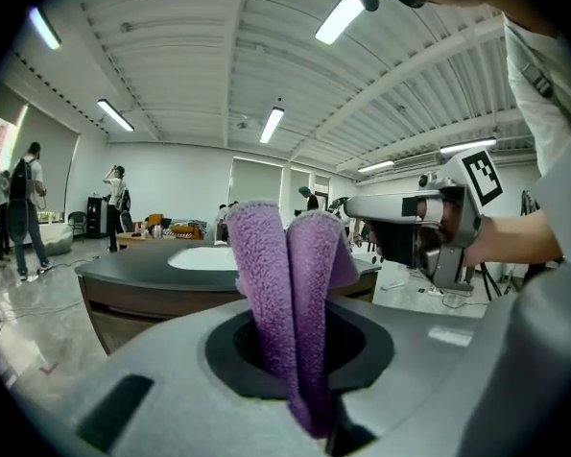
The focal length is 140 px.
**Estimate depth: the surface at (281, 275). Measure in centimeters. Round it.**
Approx. 7 centimeters.

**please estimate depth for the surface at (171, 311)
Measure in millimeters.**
Approx. 217 millimeters.

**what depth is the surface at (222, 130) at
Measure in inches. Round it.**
Approx. 115 inches.

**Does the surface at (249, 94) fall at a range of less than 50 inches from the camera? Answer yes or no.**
No.

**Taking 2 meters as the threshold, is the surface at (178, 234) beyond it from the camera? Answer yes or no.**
Yes.

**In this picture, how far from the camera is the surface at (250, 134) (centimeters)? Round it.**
Approx. 318 centimeters.

